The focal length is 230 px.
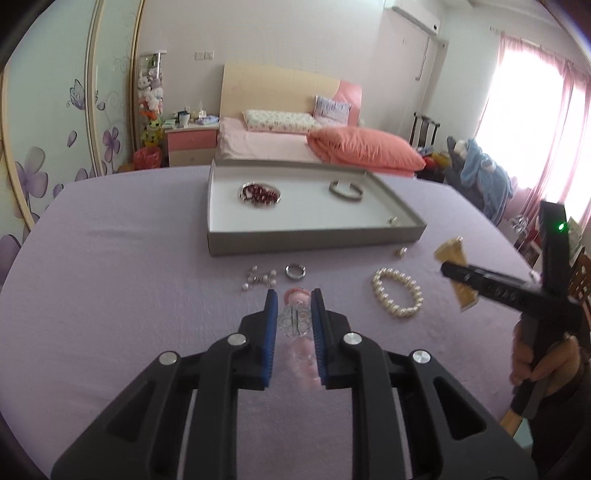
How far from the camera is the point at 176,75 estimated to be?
1433mm

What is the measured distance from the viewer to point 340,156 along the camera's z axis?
1.20 meters

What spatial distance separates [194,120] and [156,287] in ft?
6.38

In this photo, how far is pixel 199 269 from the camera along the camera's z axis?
0.23 metres

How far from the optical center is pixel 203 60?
4.708 ft

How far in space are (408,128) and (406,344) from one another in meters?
3.29

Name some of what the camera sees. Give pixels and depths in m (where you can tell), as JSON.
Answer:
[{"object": "pink bead bracelet", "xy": [296, 314]}, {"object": "small ring", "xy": [400, 252]}, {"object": "silver ring", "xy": [294, 270]}, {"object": "white pearl bracelet", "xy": [397, 297]}, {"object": "bed", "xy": [296, 140], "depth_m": 1.600}]

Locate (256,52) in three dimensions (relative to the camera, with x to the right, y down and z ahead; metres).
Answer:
(-0.349, -1.743, 1.548)

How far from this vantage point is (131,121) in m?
1.46

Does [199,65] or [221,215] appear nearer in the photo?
[221,215]

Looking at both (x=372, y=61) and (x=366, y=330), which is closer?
(x=366, y=330)

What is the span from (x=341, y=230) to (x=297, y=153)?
127.7 cm

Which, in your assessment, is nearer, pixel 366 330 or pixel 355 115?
pixel 366 330

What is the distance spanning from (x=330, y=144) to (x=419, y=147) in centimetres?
168.9

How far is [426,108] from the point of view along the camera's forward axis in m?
2.34

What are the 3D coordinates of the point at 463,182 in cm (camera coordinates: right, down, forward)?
(149.3, -51.2, 155.2)

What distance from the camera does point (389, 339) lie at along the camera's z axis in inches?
7.91

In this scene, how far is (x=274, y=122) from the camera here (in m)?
1.64
